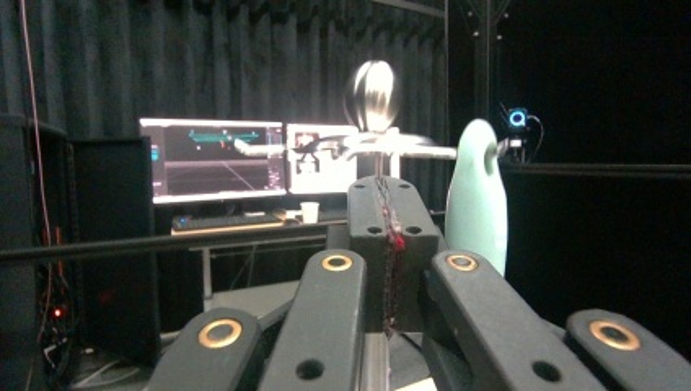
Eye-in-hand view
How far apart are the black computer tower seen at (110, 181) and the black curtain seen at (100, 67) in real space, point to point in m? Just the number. 0.60
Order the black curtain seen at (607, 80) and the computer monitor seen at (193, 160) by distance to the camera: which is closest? black curtain
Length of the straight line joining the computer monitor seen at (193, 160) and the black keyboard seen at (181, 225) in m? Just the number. 0.29
